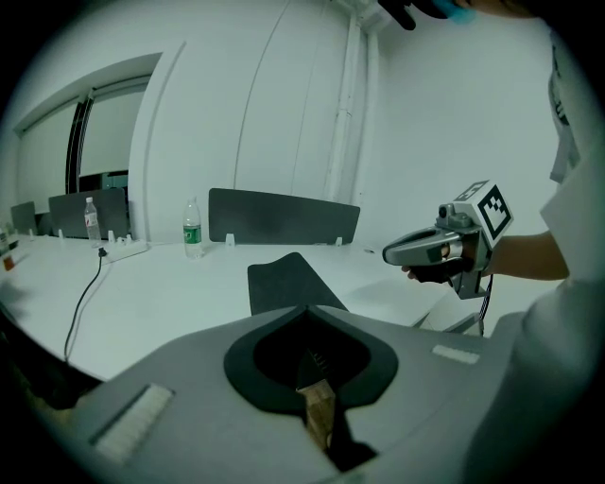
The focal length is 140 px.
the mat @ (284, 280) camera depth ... 415 mm
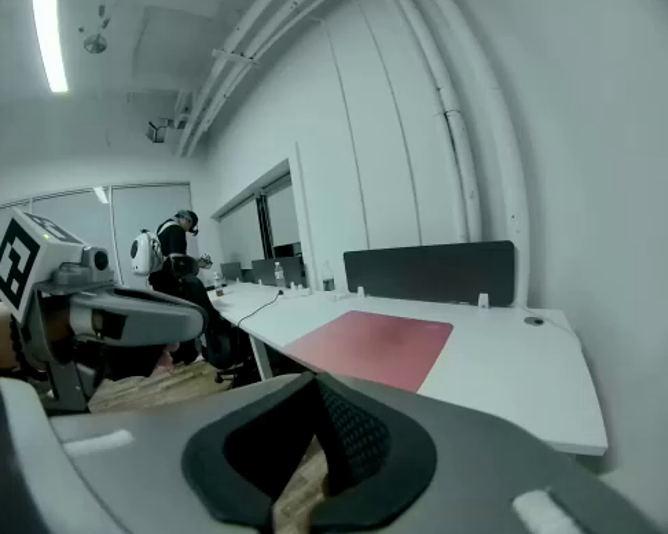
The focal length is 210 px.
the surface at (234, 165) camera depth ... 2072 mm
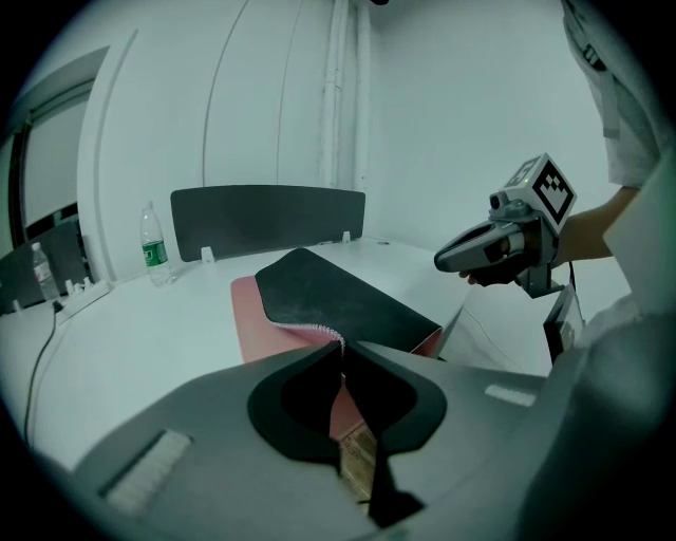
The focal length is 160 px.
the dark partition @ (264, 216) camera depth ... 525 mm
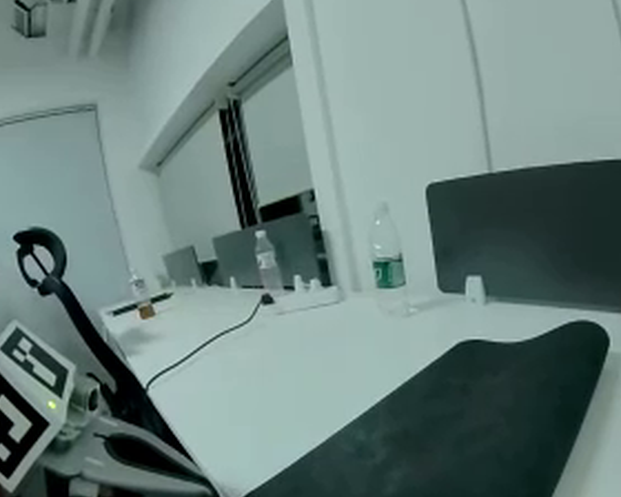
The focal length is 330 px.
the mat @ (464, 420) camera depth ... 246 mm
